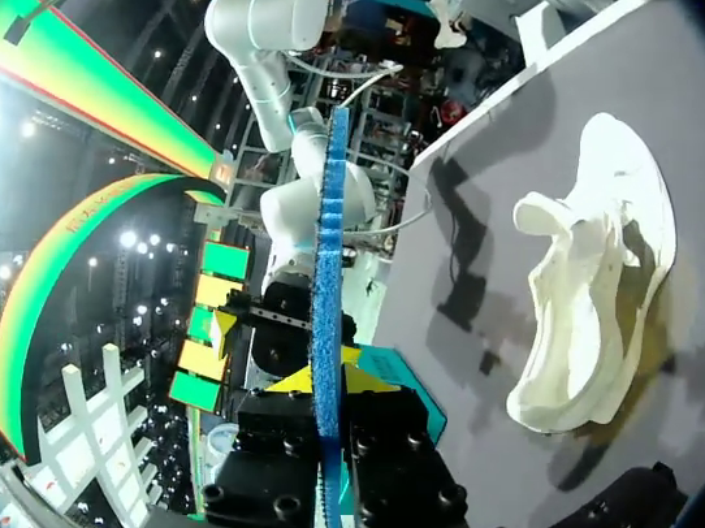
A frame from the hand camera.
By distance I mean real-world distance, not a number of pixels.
> distance from pixel [191, 285] to pixel [465, 347]? Round it. Spell it out.
Two hundred ninety-three inches
> Please give distance of pixel [323, 332] from pixel [510, 113]. Round it. Spell it out.
Twenty-one inches
> Next: pixel [272, 418] or pixel [510, 113], which is closer to the camera?
Pixel [272, 418]
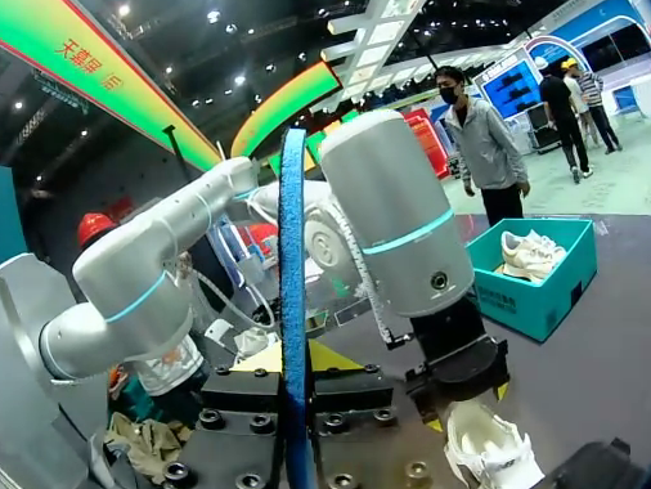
> distance from pixel [113, 46] to pixel [158, 382]? Round it. Spell it out.
Two hundred thirty inches
> Please give distance of pixel [130, 72] from pixel [82, 192]. Round it. Spell it out.
One hundred forty-eight inches
> Next: pixel [157, 294] or pixel [158, 382], which is closer to the camera?
Pixel [157, 294]
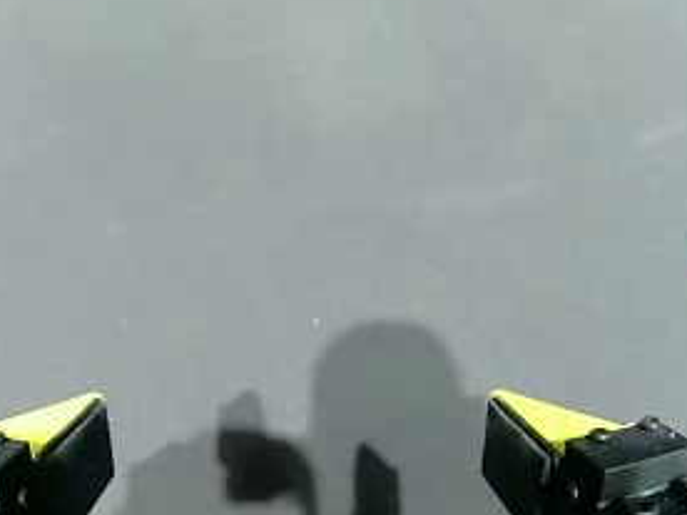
> distance from pixel [210, 349] to pixel [83, 170]? Round it. Spell it out.
Five inches
> Please give distance of pixel [339, 449] from pixel [481, 292]. Round it. Spell it out.
Four inches
